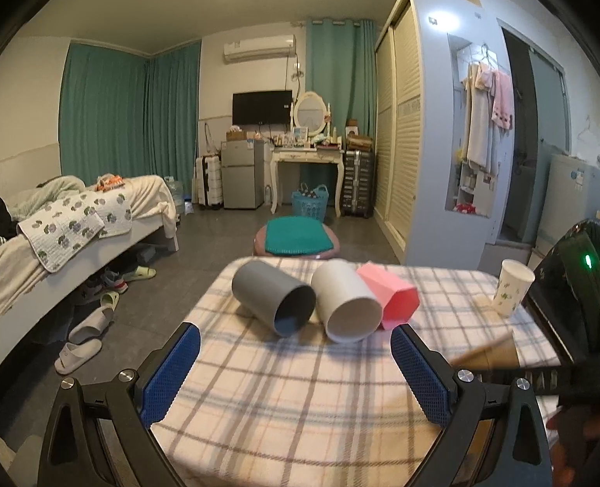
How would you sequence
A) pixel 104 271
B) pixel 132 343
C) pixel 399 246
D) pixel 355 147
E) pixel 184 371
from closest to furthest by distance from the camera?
pixel 184 371 < pixel 132 343 < pixel 104 271 < pixel 399 246 < pixel 355 147

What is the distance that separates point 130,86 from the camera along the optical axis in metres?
2.138

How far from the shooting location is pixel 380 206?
2318 mm

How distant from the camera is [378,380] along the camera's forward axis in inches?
8.49

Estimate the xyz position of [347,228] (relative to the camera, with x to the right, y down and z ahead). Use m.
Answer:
(0.447, -0.147, 2.231)

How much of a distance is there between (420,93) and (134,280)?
207.3cm

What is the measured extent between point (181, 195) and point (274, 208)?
120.1 centimetres

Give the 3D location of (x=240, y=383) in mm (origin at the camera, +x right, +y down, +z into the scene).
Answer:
(-61, 145, 212)

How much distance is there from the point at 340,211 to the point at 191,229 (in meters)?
1.556

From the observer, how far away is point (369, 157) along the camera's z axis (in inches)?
89.20

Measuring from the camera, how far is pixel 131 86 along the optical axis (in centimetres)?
217.5

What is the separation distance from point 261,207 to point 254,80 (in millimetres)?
1645

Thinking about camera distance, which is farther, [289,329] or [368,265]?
[368,265]

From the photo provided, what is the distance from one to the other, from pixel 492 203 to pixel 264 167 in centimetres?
236.3

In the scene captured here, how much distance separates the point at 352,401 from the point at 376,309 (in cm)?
10.9

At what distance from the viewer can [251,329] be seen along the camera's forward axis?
0.292 meters

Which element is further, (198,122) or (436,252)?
(198,122)

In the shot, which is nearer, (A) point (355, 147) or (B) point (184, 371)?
(B) point (184, 371)

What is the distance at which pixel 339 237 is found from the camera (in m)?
2.022

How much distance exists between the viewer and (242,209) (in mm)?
2758

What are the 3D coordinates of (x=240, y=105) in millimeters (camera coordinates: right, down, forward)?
(-716, -1704, 2518)

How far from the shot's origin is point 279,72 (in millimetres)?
2350

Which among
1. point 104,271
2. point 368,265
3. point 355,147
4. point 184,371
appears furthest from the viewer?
point 355,147
